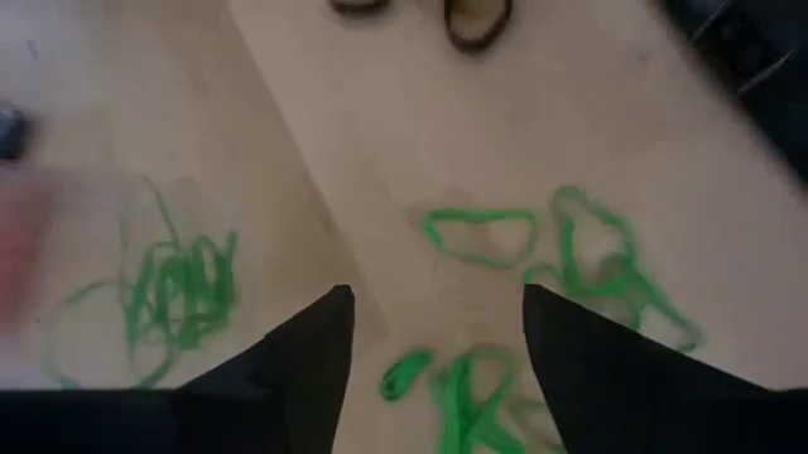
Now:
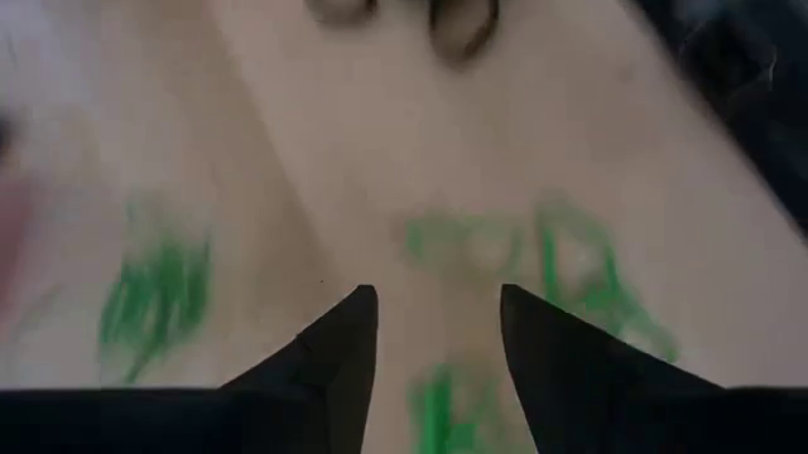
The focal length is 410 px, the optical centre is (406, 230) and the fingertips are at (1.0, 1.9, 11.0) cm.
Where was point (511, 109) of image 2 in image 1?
[526, 99]
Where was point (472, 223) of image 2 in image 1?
[489, 211]
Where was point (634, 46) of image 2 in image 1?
[648, 35]
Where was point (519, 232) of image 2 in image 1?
[537, 219]
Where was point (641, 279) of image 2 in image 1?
[662, 264]
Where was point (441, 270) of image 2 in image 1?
[460, 258]
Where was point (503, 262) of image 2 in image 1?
[521, 249]
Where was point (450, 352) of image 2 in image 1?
[470, 339]
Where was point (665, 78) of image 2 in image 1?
[681, 68]
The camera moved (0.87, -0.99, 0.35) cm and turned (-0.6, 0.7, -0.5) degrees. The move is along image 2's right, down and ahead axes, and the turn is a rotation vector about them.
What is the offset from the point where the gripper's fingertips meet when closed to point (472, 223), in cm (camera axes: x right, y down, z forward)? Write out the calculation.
Match in image 1: (489, 211)
Lens distortion: small
Corrected for the turn = (489, 211) rotated by (0.6, -0.7, 0.5) degrees = (484, 207)
Disparity in y = 207 - 223 = -16 px
Pixels from centre = 207 - 230 = -23 px
Depth = (focal length * move down - pixels from centre * move ahead) / disparity = (410 * (-0.99) - (-23) * 0.35) / (-16) = (-405.9 - (-8.05)) / (-16) = -397.85 / (-16) = 24.9 cm
Right of the camera = (x - centre x) * depth / focal length = (472 - 406) * 24.9 / 410 = 4.0 cm
Down from the camera = (y - centre y) * depth / focal length = (223 - 230) * 24.9 / 410 = -0.4 cm
Offset = (right, down, depth) - fingertips = (4.0, -0.4, 24.9) - (1.0, 1.9, 11.0) = (3.0, -2.3, 13.9) cm
Between the fingers? no
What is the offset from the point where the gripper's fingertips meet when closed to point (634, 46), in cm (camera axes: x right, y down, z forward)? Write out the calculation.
Match in image 1: (648, 35)
Lens distortion: small
Corrected for the turn = (648, 35) rotated by (0.6, -0.7, 0.5) degrees = (644, 33)
Disparity in y = 33 - 46 = -13 px
Pixels from centre = 33 - 230 = -197 px
Depth = (focal length * move down - pixels from centre * move ahead) / disparity = (410 * (-0.99) - (-197) * 0.35) / (-13) = (-405.9 - (-68.95)) / (-13) = -336.95 / (-13) = 25.9 cm
Right of the camera ~ 14.6 cm
Down from the camera ~ -11.8 cm
Offset = (right, down, depth) - fingertips = (14.6, -11.8, 25.9) - (1.0, 1.9, 11.0) = (13.6, -13.7, 14.9) cm
Between the fingers? no
